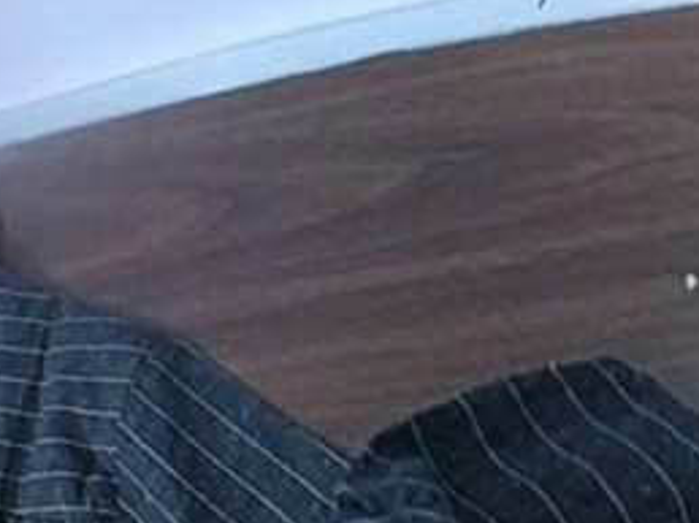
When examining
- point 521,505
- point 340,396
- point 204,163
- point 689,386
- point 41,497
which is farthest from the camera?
point 204,163

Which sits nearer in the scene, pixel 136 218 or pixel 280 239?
pixel 280 239

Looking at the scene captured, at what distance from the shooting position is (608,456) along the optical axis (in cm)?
17.2

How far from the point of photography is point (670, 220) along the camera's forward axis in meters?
0.25

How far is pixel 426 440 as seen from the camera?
171 millimetres

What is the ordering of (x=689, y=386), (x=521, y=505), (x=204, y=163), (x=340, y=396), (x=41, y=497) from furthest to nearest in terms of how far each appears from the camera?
(x=204, y=163)
(x=41, y=497)
(x=340, y=396)
(x=689, y=386)
(x=521, y=505)

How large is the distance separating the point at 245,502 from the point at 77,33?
0.23 meters

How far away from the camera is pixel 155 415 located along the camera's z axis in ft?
0.95

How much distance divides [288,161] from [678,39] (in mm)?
139

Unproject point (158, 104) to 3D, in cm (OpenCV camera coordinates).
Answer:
(-8.3, -6.6, 38.5)

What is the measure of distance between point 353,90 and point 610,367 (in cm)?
16.3

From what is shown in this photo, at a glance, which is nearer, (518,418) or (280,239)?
(518,418)

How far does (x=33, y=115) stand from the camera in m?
0.43

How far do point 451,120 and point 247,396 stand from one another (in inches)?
4.34

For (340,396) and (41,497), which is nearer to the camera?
(340,396)

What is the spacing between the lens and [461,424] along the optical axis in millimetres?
175

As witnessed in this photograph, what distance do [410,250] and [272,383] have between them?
6.0 centimetres

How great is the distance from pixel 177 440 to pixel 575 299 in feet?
0.43

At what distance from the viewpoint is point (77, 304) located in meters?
0.34

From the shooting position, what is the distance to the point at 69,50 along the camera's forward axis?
1.320 feet

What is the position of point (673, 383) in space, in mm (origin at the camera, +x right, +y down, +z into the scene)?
(85, 32, 230)

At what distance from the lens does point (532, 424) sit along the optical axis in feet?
0.59

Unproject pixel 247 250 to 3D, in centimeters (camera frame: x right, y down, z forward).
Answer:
(-3.5, -0.4, 31.3)
